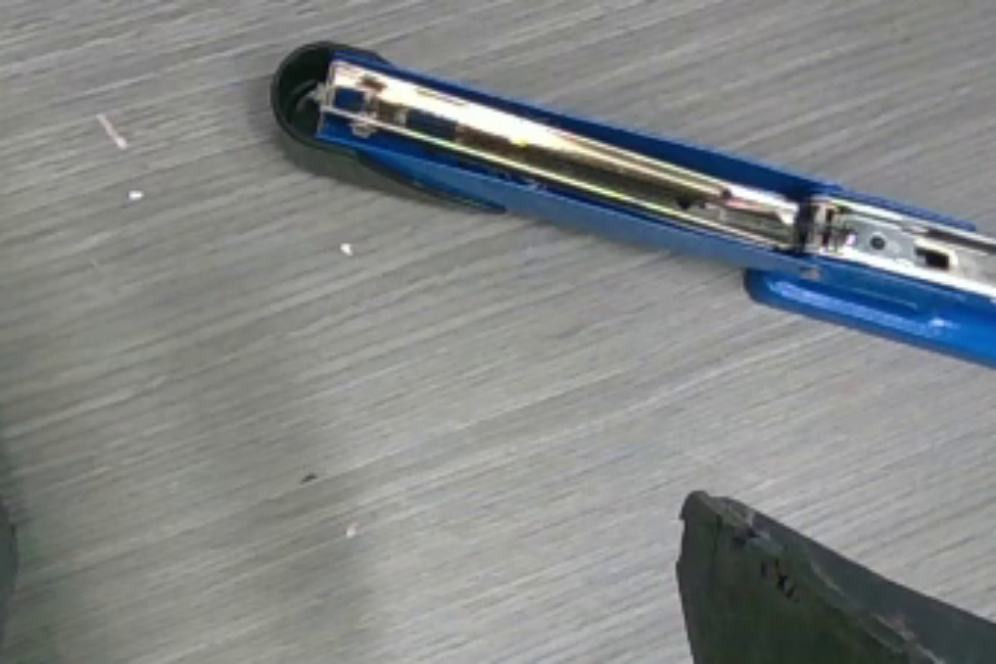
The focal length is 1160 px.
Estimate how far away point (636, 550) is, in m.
0.31
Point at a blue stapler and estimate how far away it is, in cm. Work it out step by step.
Pixel: (830, 254)
Edge pixels: (763, 304), (800, 174)
Size in the image = √((800 − 763)² + (304 − 174)²) = 135 px
Real size ≈ 3.6 cm
Distance = focal length × real size / size in the image = 1160 × 3.6 / 135 = 30.9 cm
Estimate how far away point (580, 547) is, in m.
0.30
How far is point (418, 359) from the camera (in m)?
0.30
